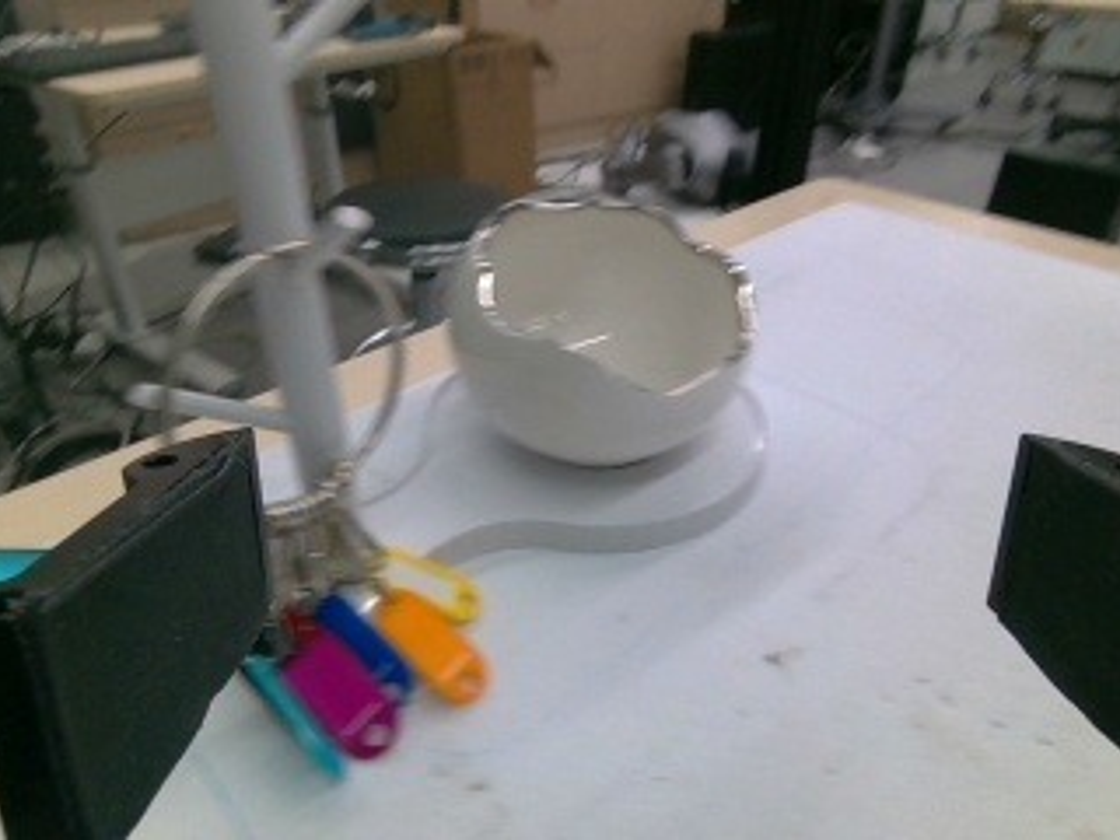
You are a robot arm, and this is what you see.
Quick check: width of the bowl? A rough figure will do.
0.13m

